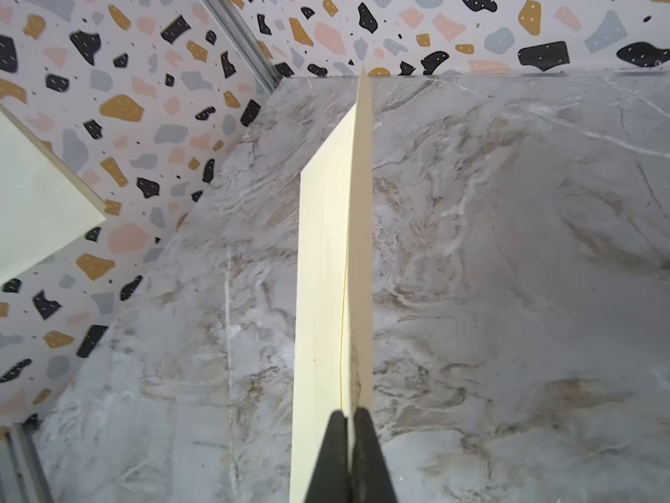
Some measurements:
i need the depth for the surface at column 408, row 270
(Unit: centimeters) approx. 37.4 centimeters
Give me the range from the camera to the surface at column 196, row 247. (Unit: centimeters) approx. 57.8 centimeters
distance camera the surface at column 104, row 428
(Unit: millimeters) approx. 491 millimeters
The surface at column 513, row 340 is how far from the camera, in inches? approx. 11.7 inches
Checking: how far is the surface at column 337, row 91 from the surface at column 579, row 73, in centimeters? approx. 35.8 centimeters
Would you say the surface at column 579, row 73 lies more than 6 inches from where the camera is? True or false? true
